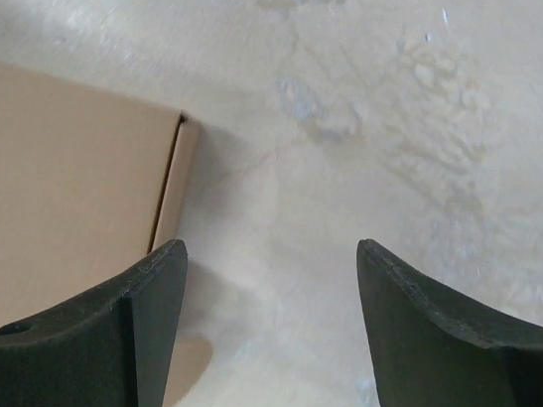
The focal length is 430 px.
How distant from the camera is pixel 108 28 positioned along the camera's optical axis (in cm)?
19.8

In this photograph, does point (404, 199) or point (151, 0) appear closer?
point (151, 0)

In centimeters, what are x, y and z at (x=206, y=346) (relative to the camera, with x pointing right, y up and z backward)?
(-3.5, -7.8, -23.3)

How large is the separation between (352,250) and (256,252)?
2.01 inches

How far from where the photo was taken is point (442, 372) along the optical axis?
7.4cm

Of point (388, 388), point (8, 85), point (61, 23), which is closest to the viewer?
point (388, 388)

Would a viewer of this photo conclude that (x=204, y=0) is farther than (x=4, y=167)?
Yes

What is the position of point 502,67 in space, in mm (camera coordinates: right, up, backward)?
(117, 69, -215)

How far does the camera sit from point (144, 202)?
0.538 ft

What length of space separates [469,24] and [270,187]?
4.97 inches

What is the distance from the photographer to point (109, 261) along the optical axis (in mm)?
167

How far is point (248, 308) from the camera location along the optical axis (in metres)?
0.231

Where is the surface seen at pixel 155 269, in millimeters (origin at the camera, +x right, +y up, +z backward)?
(-30, -17, -113)

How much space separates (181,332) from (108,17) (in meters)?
0.160

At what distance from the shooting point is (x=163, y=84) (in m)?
0.205

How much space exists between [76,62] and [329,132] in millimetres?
124

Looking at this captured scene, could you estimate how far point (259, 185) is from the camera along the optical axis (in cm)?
21.8

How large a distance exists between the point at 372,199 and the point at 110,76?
142 millimetres

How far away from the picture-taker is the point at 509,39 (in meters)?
0.212

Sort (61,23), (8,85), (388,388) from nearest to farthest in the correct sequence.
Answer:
1. (388,388)
2. (8,85)
3. (61,23)

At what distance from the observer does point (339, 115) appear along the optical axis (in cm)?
21.4

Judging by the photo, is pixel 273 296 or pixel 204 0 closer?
pixel 204 0

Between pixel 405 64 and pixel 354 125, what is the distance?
3.9cm
